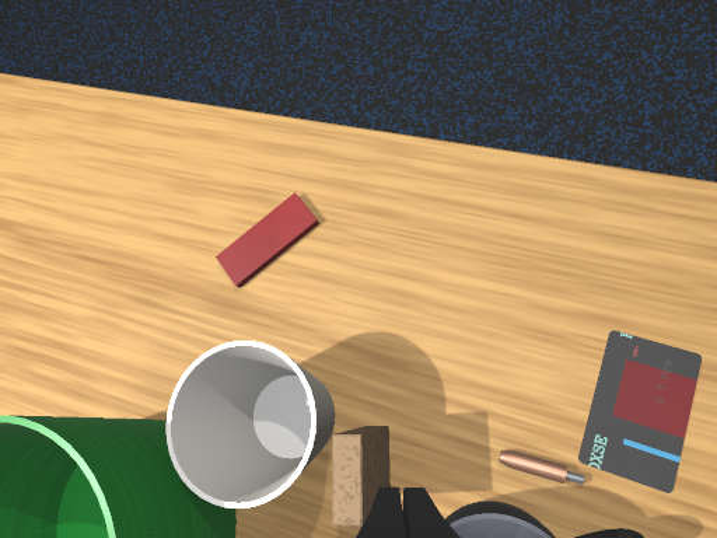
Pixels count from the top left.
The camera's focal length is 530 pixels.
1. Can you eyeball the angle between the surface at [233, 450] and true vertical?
9 deg
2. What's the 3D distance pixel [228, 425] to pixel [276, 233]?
6 in
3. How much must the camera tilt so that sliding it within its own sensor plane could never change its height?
18 deg
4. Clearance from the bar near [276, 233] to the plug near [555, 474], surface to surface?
8 in
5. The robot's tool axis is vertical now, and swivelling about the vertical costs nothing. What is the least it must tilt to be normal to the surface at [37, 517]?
87 deg
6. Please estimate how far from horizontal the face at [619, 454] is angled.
0 deg
